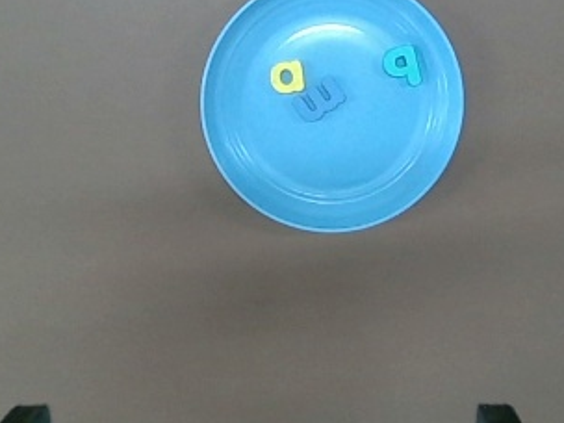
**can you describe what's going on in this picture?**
a round blue plate with three toy letters on it sits on a plain brownish-grey surface. one letter is yellow, one is blue and one is teal. the dark tips of a gripper poke in at the bottom corners.

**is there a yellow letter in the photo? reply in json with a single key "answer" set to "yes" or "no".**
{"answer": "yes"}

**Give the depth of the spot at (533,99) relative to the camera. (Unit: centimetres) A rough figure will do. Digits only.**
55

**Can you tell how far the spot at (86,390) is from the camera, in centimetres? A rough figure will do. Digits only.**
63

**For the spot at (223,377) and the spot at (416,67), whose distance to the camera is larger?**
spot at (223,377)

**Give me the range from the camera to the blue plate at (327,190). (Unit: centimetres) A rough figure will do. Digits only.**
57

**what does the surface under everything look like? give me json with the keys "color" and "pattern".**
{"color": "brownish-grey", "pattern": "plain"}

